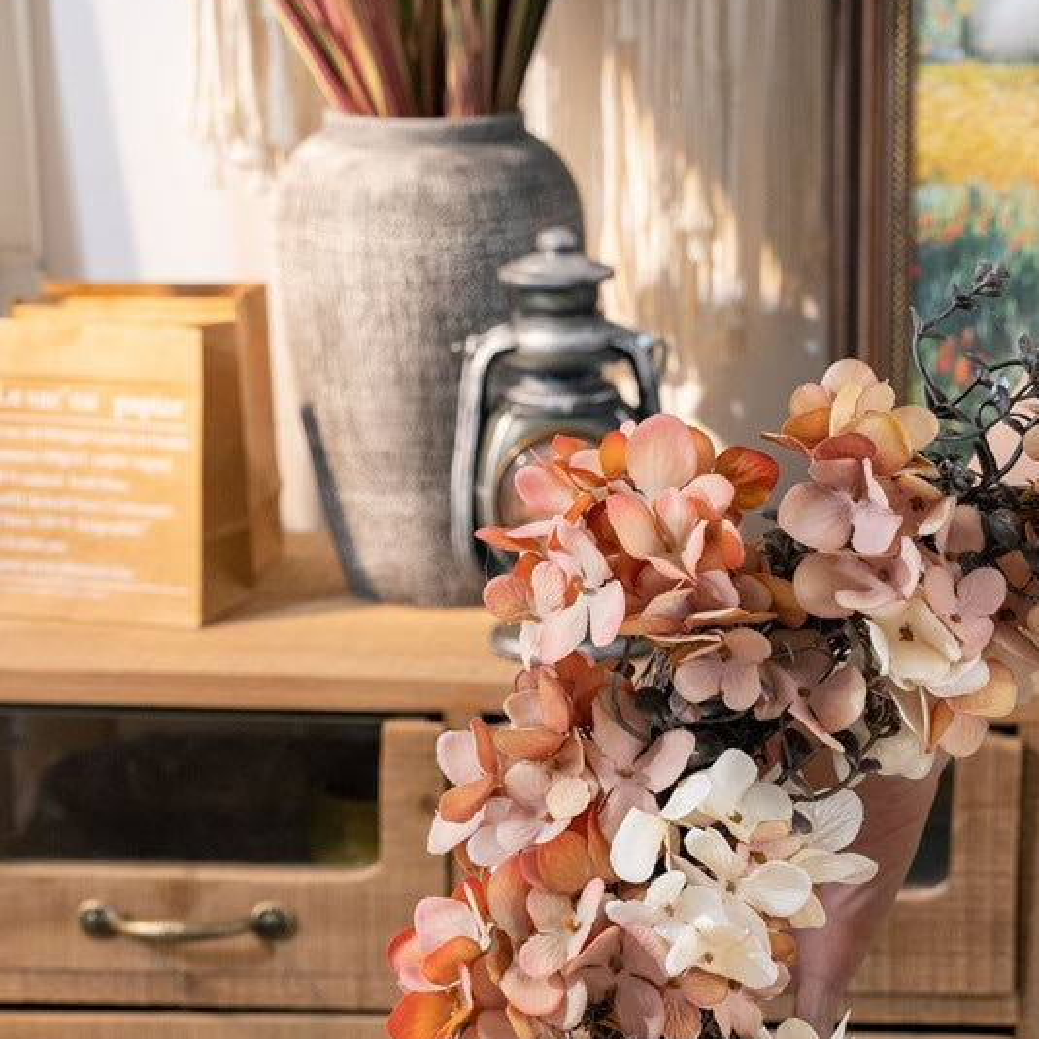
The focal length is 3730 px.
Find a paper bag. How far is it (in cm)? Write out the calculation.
Location: (237, 368)
Edges: (160, 286), (280, 554)
Span in pixels = √((280 - 160)² + (554 - 286)²) = 294 px
True span ≈ 16.7 cm
Depth = focal length × true span / span in pixels = 3730 × 16.7 / 294 = 211.9 cm
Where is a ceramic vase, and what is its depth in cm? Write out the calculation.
Location: (401, 319)
Edges: (369, 595), (424, 121)
Span in pixels = √((424 - 369)² + (595 - 121)²) = 477 px
True span ≈ 26.1 cm
Depth = focal length × true span / span in pixels = 3730 × 26.1 / 477 = 204.1 cm
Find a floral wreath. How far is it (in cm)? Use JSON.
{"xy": [760, 820], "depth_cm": 120.7}
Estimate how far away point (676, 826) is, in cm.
121.1
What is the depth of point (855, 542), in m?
1.19
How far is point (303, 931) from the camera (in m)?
2.02
